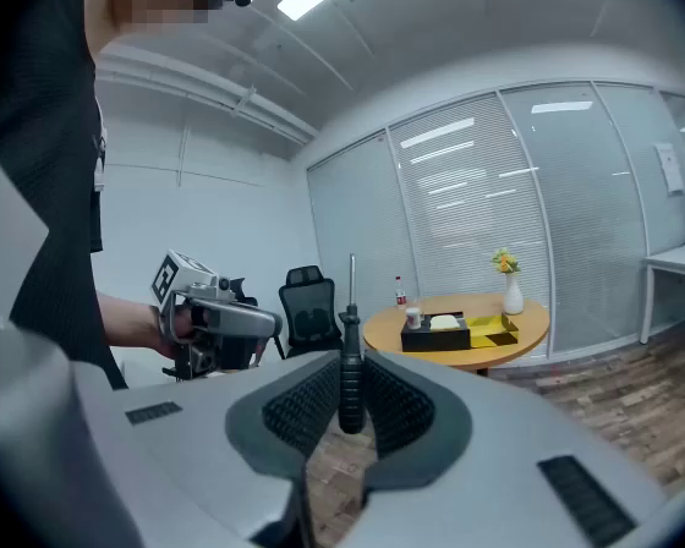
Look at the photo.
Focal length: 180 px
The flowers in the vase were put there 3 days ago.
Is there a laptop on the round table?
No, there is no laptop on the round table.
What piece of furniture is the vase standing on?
The round table
Has the black-handled screwdriver at <349, 371> got more than 5 cm of space between it and the camera?
yes
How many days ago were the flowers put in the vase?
The flowers were put in the vase 3 days ago.
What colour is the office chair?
Black
